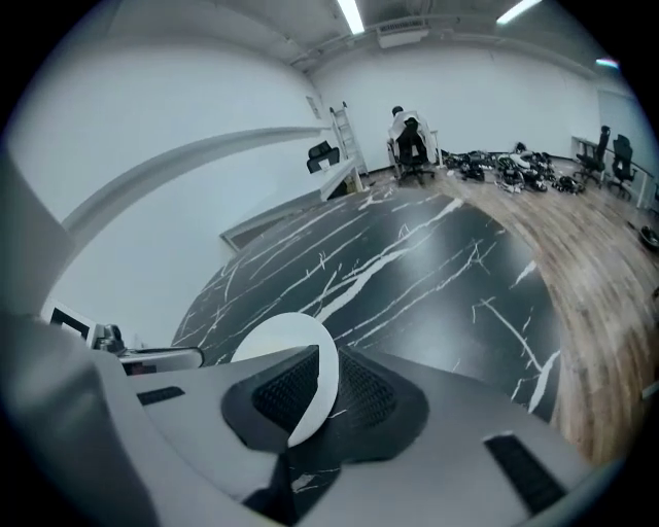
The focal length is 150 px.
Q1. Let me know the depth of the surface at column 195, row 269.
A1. 93.2 centimeters

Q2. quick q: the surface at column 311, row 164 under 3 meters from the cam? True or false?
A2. true

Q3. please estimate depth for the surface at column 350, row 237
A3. 30.7 centimeters

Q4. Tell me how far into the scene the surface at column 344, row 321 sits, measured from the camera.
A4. 17.5 centimeters

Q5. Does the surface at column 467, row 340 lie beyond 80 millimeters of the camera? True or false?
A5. true

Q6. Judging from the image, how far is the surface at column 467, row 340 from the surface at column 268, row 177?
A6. 202.9 centimeters

